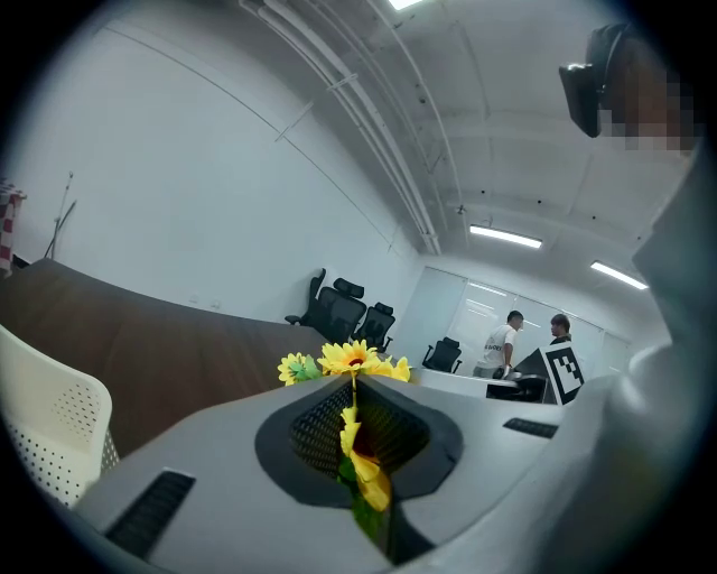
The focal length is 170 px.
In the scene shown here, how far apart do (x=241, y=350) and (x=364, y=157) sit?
255.1 centimetres

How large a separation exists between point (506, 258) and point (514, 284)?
579 millimetres

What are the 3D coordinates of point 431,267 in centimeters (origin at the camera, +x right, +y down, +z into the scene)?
(169.9, -46.7, 374.7)

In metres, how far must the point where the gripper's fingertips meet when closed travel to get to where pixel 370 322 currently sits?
2.689

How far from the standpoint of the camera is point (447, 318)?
3.309 metres

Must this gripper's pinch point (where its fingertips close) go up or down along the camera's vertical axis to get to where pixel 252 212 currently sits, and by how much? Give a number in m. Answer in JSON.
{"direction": "up", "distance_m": 0.739}

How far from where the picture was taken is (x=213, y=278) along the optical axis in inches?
49.14

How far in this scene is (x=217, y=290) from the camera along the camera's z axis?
1.304 meters

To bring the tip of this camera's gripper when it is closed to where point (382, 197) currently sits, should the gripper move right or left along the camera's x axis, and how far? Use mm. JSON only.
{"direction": "right", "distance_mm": 369}

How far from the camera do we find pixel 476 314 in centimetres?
302.2

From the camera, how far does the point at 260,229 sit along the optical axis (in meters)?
1.432

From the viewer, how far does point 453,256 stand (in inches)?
139.44

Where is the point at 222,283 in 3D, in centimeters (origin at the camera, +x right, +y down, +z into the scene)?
(-126.1, -4.0, 131.6)

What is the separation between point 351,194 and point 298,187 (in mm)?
750

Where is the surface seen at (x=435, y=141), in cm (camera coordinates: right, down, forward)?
(118.1, -225.9, 200.9)

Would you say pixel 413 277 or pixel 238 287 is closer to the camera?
pixel 238 287

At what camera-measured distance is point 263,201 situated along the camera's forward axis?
1360 mm

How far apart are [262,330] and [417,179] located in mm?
3281

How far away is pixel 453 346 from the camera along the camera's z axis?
9.382ft

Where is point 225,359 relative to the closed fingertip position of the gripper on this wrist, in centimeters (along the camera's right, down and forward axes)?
(-34.5, 12.9, 23.5)

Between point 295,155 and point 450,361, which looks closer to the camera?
point 295,155

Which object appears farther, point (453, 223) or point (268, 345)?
point (453, 223)

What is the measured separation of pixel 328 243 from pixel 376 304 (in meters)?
1.392

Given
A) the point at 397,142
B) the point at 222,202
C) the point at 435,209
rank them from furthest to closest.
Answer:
1. the point at 435,209
2. the point at 397,142
3. the point at 222,202

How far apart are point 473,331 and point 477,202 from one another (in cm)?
248.9

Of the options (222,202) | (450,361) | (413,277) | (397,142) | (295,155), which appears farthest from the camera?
(413,277)

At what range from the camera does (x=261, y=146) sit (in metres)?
1.138
